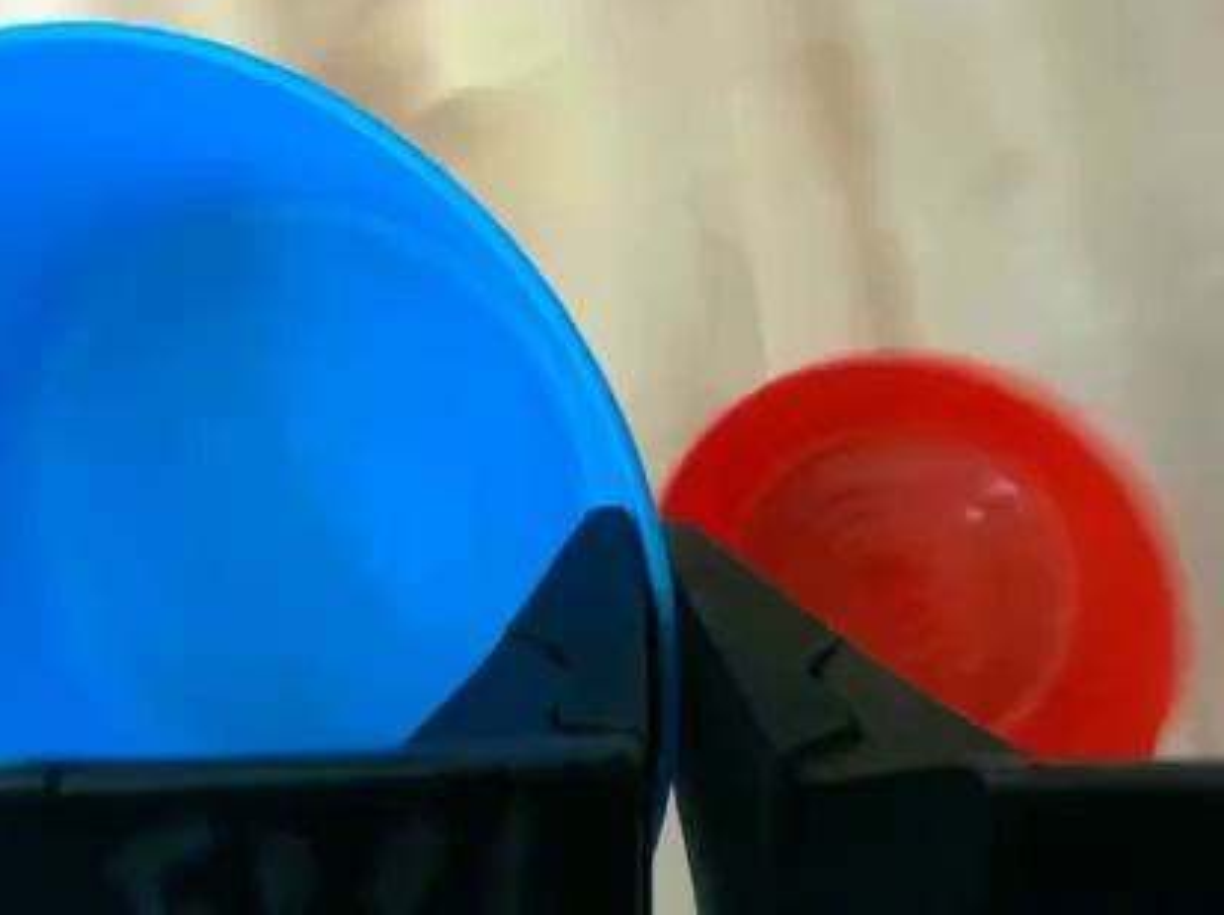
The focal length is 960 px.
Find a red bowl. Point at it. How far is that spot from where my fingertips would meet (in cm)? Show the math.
Where the fingertips would meet: at (660, 558), depth ≈ 11.0 cm
Red bowl: at (923, 498), depth ≈ 25.2 cm
Forward = object depth - fingertip depth = 25.2 - 11.0 = 14.2 cm
Right of the fingertips ≈ 8.2 cm
Down from the fingertips ≈ 0.9 cm
Straight-line distance = sqrt(forward^2 + right^2 + down^2) = sqrt(14.2^2 + 8.2^2 + 0.9^2) = 16.4 cm
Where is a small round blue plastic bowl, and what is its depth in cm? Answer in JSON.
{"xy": [137, 445], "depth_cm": 13.5}
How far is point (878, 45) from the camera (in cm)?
26.6
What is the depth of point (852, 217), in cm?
26.6
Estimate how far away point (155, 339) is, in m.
0.133
